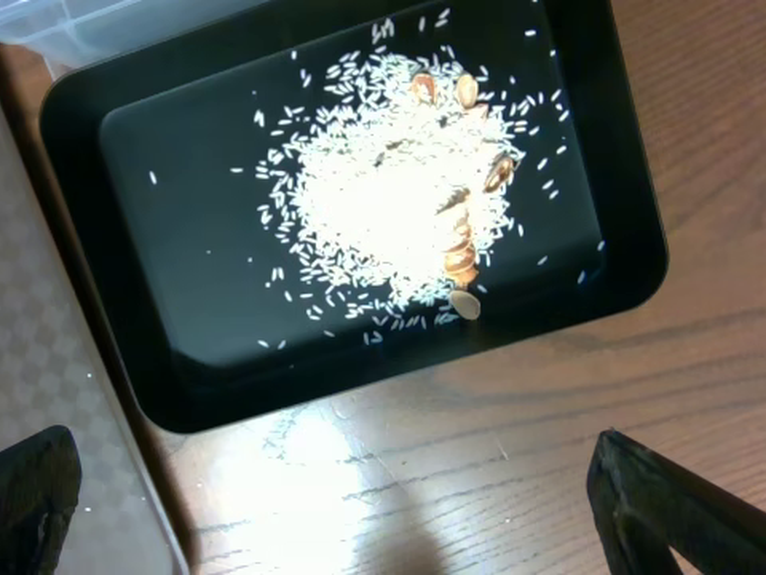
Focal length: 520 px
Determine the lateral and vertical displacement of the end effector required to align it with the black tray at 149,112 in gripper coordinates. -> left 0.099 meters; up 0.040 meters
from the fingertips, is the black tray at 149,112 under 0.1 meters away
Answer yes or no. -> no
